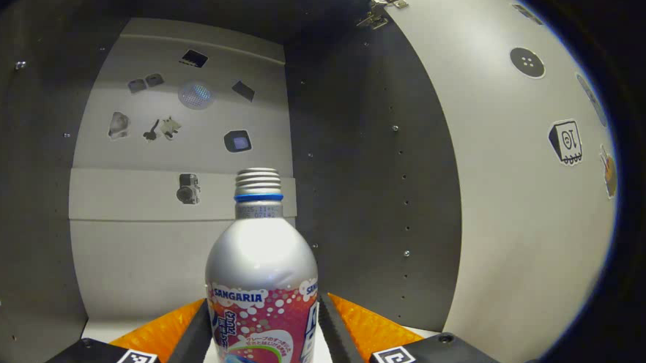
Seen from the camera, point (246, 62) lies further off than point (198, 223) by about 10.8 cm.
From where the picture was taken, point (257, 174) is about 11.8 cm away.
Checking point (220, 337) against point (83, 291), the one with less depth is point (220, 337).
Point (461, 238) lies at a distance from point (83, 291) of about 43.5 cm.
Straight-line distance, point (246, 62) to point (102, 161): 32.2 cm.
